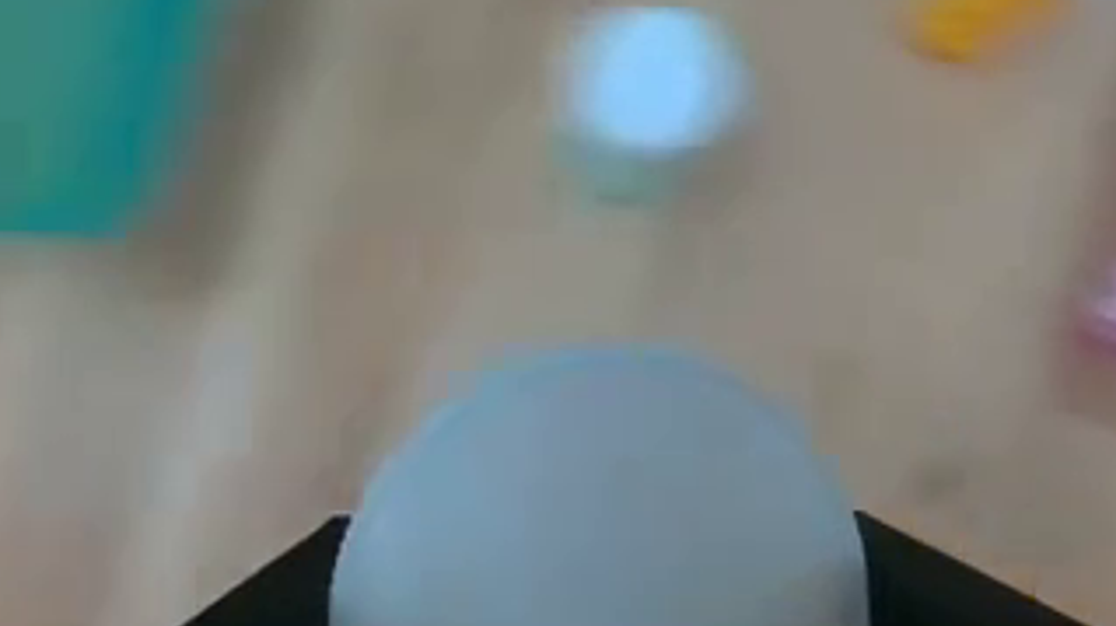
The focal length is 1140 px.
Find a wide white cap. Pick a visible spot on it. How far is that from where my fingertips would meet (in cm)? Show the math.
Where the fingertips would meet: pixel (591, 565), depth ~ 11.0 cm
Wide white cap: pixel (659, 78), depth ~ 20.1 cm
Ahead = object depth - fingertip depth = 20.1 - 11.0 = 9.1 cm
Right of the fingertips ~ 2.1 cm
Down from the fingertips ~ -7.0 cm
Total distance = sqrt(ahead**2 + right**2 + down**2) = sqrt(9.1**2 + 2.1**2 + (-7.0)**2) = 11.7 cm
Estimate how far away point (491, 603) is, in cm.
8.7
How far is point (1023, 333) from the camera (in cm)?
26.3
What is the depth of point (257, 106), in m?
0.262
